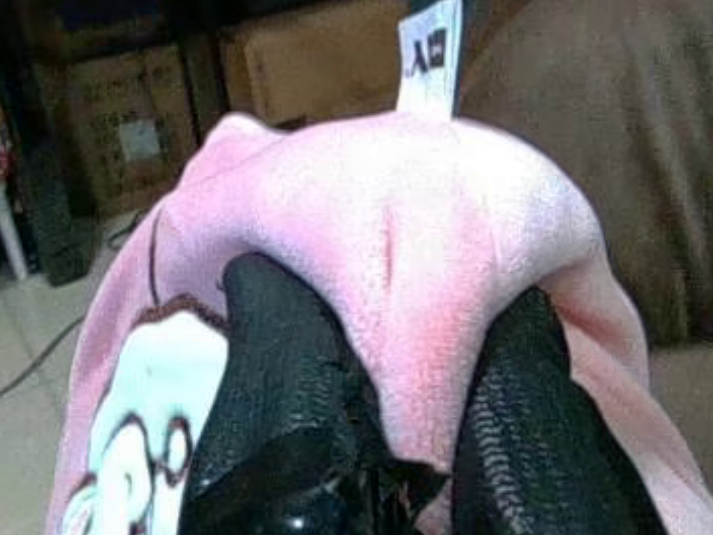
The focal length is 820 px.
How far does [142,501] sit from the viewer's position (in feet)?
0.363

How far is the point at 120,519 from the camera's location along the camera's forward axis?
11.7 cm

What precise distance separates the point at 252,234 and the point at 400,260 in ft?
0.084

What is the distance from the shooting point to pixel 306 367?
68mm

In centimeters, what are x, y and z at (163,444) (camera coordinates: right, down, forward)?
(-2.5, 2.3, 10.7)

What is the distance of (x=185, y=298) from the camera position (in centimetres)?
11.6

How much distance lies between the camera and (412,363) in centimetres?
6.8

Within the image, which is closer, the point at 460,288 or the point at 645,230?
the point at 460,288

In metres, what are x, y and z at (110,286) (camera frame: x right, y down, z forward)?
(-0.044, 0.003, 0.146)

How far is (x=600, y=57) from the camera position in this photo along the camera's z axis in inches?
24.04

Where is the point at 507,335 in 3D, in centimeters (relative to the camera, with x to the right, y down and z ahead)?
(1.4, 0.6, 7.6)

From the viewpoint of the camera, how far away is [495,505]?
63mm

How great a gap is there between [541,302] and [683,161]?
58.9cm

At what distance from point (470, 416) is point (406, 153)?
0.092ft

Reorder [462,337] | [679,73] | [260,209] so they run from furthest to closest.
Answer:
[679,73] > [260,209] > [462,337]

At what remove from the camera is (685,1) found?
61.1 centimetres

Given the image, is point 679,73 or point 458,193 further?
point 679,73

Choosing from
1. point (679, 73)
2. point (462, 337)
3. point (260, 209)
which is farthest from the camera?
point (679, 73)

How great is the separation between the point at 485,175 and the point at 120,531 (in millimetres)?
74

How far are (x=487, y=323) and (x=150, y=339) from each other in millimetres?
60

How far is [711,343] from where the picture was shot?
2.162 ft
